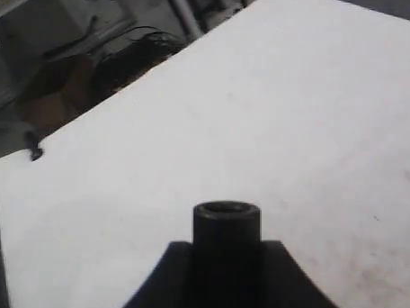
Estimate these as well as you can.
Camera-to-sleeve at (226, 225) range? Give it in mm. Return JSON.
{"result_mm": 105}
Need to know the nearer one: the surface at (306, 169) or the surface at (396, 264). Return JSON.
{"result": "surface at (396, 264)"}
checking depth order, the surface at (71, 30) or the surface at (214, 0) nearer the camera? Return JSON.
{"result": "surface at (214, 0)"}
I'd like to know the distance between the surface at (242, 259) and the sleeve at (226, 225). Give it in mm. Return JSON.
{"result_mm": 9}
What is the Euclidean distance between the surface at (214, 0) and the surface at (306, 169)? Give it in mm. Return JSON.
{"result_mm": 2150}
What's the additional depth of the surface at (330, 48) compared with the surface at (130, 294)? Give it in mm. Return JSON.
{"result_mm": 148}
